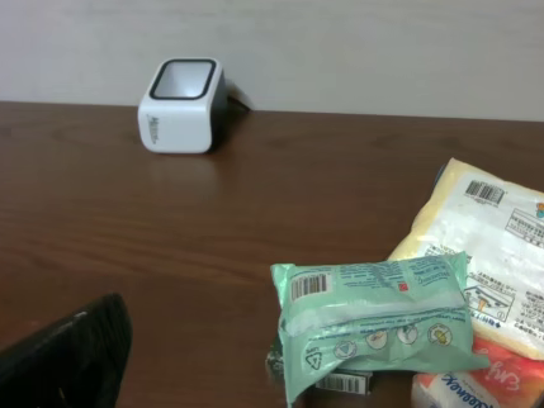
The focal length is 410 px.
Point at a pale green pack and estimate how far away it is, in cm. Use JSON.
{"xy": [374, 317], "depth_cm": 23.0}
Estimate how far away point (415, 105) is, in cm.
61.0
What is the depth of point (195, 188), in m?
0.45
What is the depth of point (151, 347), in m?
0.28
